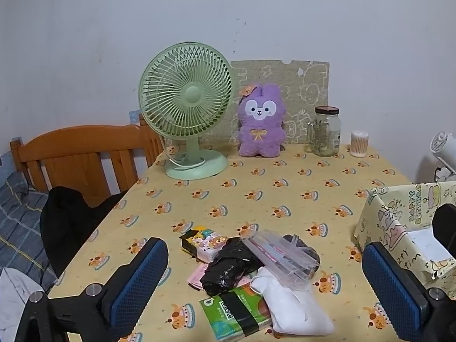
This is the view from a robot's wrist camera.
**Question:** Quick one: is the purple plush toy under 20 cm wide?
**Answer:** Yep.

**Question:** The green box — depth?
**Answer:** Approximately 20.3 cm.

**Question:** How much distance separates the camera from the green desk fan?
**Answer:** Approximately 44.5 cm.

**Question:** How far off is the purple plush toy from whoever took this picture?
**Answer:** Approximately 67.6 cm.

